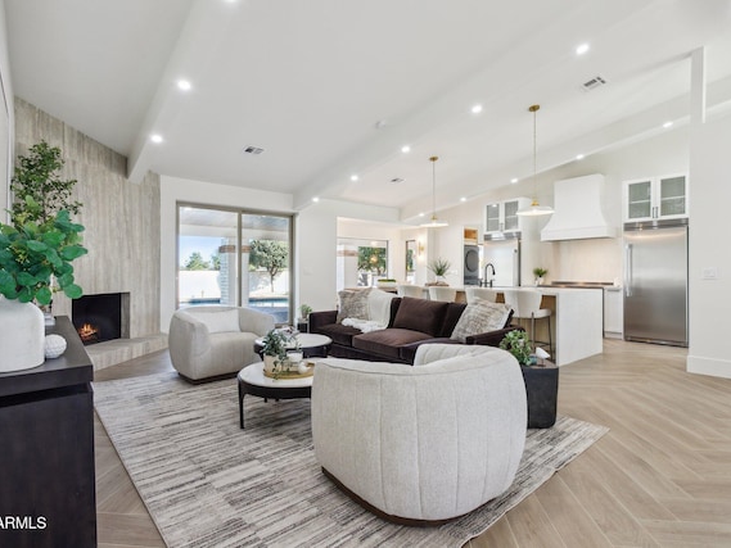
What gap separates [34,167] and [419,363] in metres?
4.04

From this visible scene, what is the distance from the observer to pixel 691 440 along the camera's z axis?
9.03ft

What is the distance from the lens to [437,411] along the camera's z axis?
1.63m

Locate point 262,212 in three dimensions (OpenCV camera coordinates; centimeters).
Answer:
(-200, -120, 755)

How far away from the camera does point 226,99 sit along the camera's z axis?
14.2 ft

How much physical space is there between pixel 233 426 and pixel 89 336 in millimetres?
3472

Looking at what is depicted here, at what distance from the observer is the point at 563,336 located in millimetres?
4906

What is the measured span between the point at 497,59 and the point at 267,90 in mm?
2448

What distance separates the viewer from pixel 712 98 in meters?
5.20

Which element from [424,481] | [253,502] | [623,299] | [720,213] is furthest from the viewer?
[623,299]

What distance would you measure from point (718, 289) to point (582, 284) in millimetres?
3127

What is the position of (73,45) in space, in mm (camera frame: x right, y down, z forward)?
(-2436, -1910, 3233)

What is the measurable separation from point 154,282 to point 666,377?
6882mm

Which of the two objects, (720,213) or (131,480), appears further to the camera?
(720,213)

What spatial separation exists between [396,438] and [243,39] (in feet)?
11.6

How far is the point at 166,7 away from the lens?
2922mm

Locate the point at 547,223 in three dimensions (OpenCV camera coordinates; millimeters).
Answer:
(3724, -1022, 7913)

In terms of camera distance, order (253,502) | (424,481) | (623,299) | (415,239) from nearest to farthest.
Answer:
(424,481)
(253,502)
(623,299)
(415,239)

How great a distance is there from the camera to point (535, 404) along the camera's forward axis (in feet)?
9.49

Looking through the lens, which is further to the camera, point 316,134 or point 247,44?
point 316,134

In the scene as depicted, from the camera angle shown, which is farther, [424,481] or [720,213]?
[720,213]

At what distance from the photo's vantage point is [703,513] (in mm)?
1927

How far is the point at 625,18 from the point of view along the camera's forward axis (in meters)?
3.21
